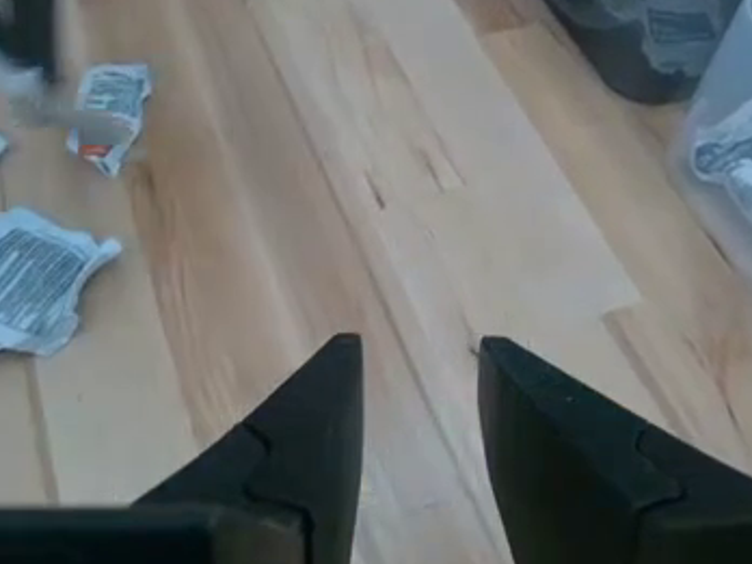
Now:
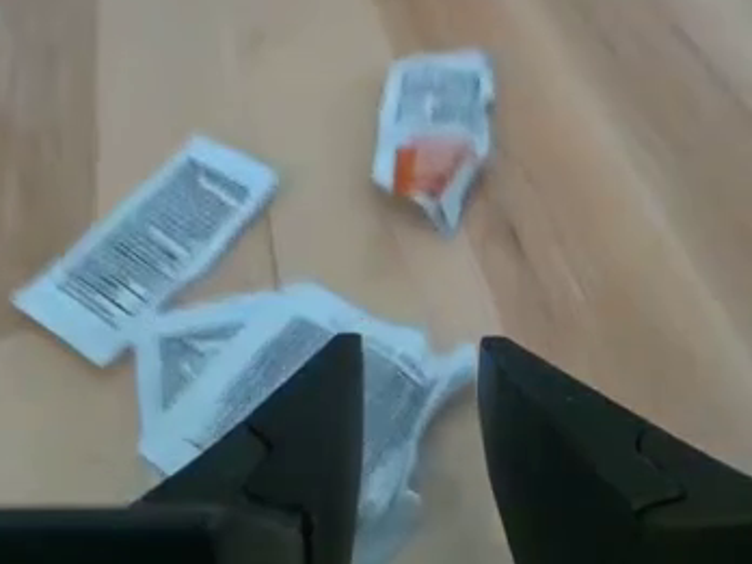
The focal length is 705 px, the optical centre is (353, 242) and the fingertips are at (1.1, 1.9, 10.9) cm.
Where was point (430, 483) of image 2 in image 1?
[84, 310]
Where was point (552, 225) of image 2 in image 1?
[172, 175]
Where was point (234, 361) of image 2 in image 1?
out of view
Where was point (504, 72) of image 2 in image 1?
[160, 77]
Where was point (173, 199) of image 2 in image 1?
out of view
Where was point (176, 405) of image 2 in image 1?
out of view
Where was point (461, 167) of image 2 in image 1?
[121, 139]
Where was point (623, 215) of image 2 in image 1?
[214, 170]
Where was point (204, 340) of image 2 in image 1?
out of view
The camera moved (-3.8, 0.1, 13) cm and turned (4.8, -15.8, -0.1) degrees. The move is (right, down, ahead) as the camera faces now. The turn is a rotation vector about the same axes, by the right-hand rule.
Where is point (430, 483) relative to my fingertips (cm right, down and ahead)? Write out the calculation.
In image 1: (84, 310)
Lens distortion: small
Without the rotation = (84, 310) rotated by (-4.8, 15.8, 0.1) degrees = (288, 364)
Shift in x = 288 - 430 = -142 px
Pixels from centre = 288 - 353 = -65 px
Depth = (focal length × move right - pixels from centre × move ahead) / shift = (705 × (-3.8) - (-65) × 13) / (-142) = (-2679 - (-845)) / (-142) = -1834 / (-142) = 12.9 cm
Right of the camera = (x - centre x) × depth / focal length = (430 - 353) × 12.9 / 705 = 1.4 cm
Down from the camera = (y - centre y) × depth / focal length = (483 - 242) × 12.9 / 705 = 4.4 cm
Offset = (right, down, depth) - fingertips = (1.4, 4.4, 12.9) - (1.1, 1.9, 10.9) = (0.3, 2.5, 2.0) cm
Between the fingers? no
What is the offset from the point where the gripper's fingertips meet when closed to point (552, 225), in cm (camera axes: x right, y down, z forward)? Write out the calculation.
In image 1: (172, 175)
Lens distortion: small
Without the rotation = (172, 175) rotated by (-4.8, 15.8, 0.1) degrees = (371, 236)
Shift in x = 371 - 552 = -181 px
Pixels from centre = 371 - 353 = 18 px
Depth = (focal length × move right - pixels from centre × move ahead) / shift = (705 × (-3.8) - 18 × 13) / (-181) = (-2679 - 234) / (-181) = -2913 / (-181) = 16.1 cm
Right of the camera = (x - centre x) × depth / focal length = (552 - 353) × 16.1 / 705 = 4.5 cm
Down from the camera = (y - centre y) × depth / focal length = (225 - 242) × 16.1 / 705 = -0.4 cm
Offset = (right, down, depth) - fingertips = (4.5, -0.4, 16.1) - (1.1, 1.9, 10.9) = (3.4, -2.3, 5.2) cm
Between the fingers? no
